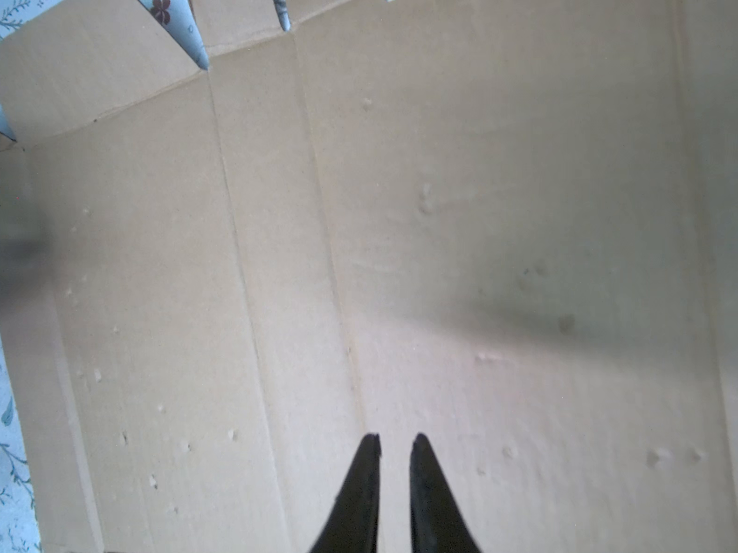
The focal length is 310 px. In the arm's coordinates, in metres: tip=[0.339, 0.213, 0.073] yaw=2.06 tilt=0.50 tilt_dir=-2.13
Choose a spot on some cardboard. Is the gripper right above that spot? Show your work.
Cardboard: pixel (437, 222)
Spot straight below the gripper: (424, 377)
Gap right in the image ≈ 0.007 m
Gap up in the image ≈ 0.070 m
Image right, in the arm's axes = (cos(yaw), sin(yaw)) = (cos(2.06), sin(2.06)) = (-0.470, 0.883)
Image up, in the arm's axes = (-sin(yaw), cos(yaw)) = (-0.883, -0.470)
Move = gap right × image right + gap up × image up = 0.007 × (-0.470, 0.883) + 0.070 × (-0.883, -0.470) = (-0.065, -0.027) m
Goal = tip + move = (0.339, 0.213) + (-0.065, -0.027) = (0.274, 0.186) m
Distance to move = √((-0.065)² + (-0.027)²) = 0.070 m
Lined up (within 0.02 m)? 0.070 ≥ 0.02, so no
